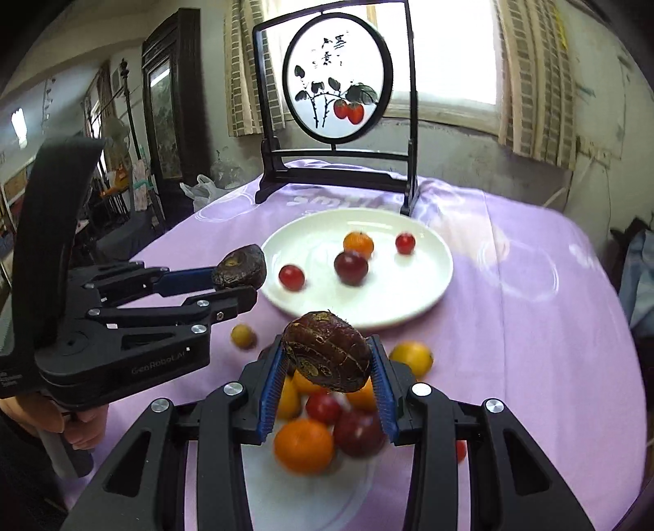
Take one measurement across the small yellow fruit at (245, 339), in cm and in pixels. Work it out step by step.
Physical size ≈ 3.1 cm
Edge pixels: (233, 327), (254, 347)
Apparent size = √((254 − 233)² + (347 − 327)²) = 29 px
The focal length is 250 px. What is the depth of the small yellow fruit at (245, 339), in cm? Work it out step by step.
Distance from the camera = focal length × physical size ÷ apparent size = 250 × 3.1 ÷ 29 = 26.7 cm
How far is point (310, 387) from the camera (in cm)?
19.6
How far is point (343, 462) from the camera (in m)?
0.160
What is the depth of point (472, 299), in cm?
27.9
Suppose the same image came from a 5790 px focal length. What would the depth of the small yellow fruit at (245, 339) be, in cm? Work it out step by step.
Distance from the camera = focal length × physical size ÷ apparent size = 5790 × 3.1 ÷ 29 = 618.9 cm
